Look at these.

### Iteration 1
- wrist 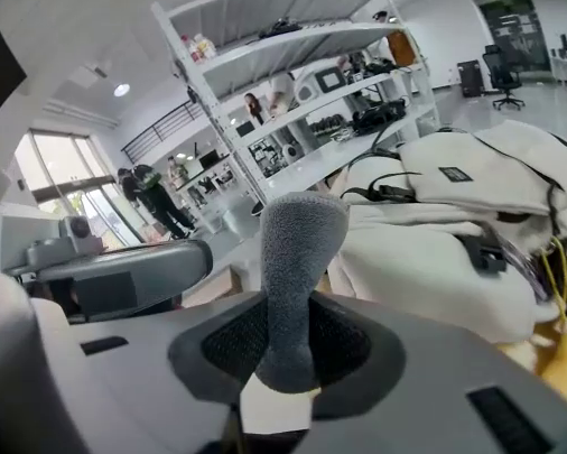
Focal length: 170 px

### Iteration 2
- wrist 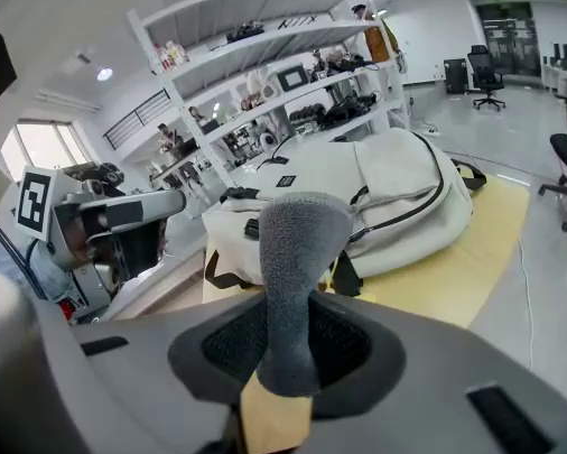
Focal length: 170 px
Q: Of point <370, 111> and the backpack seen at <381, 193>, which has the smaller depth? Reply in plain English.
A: Closer: the backpack seen at <381, 193>
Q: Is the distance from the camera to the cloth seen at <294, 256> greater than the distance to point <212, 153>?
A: no
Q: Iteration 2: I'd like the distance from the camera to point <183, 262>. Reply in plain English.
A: The depth is 166.5 cm.
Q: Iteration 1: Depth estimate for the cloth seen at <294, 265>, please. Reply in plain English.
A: Estimated at 9.8 cm.
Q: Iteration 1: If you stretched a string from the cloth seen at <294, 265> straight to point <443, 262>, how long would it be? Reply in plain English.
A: My estimate is 11.0 cm.
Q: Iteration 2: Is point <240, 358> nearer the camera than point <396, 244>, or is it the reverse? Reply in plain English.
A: The closer one is point <240, 358>.
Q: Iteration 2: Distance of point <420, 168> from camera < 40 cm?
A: yes
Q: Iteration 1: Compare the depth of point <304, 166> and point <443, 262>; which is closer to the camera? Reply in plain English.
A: Point <443, 262> is nearer the lens.
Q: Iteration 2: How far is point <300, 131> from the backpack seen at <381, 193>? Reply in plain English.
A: It comes to 142.9 cm.
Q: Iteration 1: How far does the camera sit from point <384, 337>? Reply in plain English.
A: Looks like 5.6 cm.
